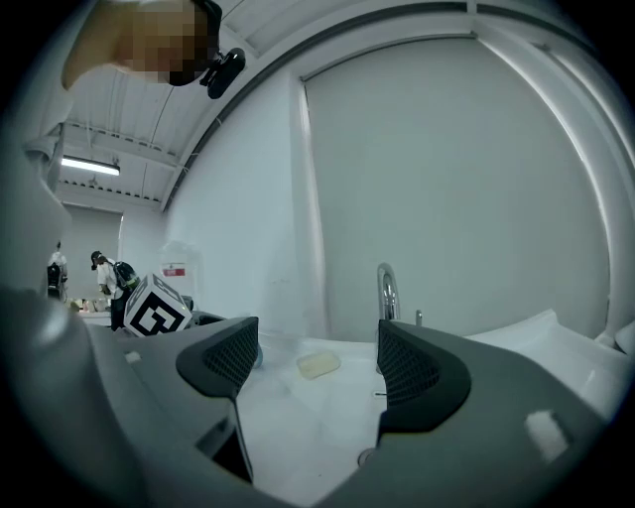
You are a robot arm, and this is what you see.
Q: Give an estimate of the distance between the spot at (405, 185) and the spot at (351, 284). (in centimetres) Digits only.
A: 41.0
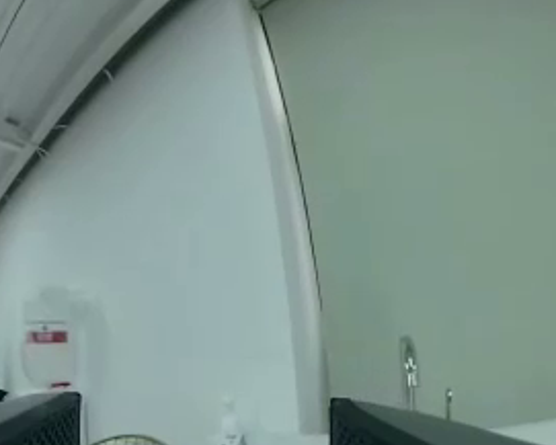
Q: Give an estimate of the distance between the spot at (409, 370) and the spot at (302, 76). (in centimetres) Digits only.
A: 101.6
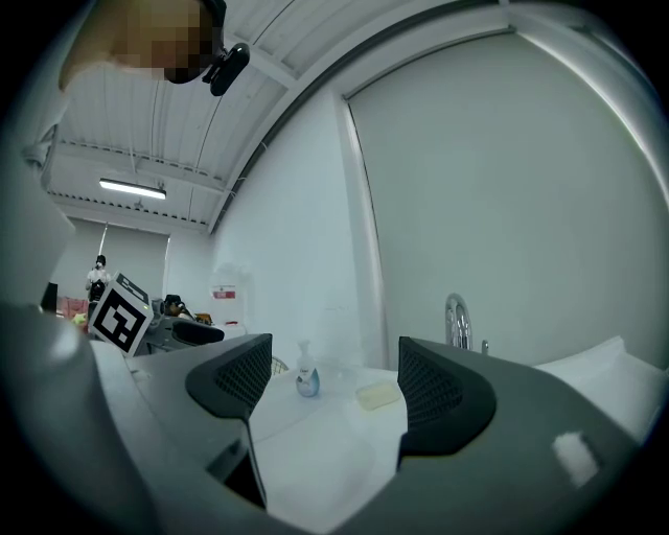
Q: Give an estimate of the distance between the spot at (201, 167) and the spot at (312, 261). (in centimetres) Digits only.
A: 246.0
